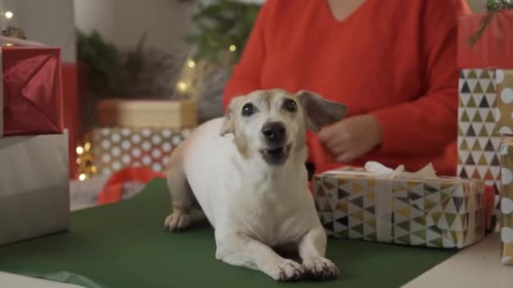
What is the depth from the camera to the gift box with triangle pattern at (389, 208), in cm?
141.2
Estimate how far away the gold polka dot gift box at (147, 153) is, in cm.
251.4
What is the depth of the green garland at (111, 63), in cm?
273.8
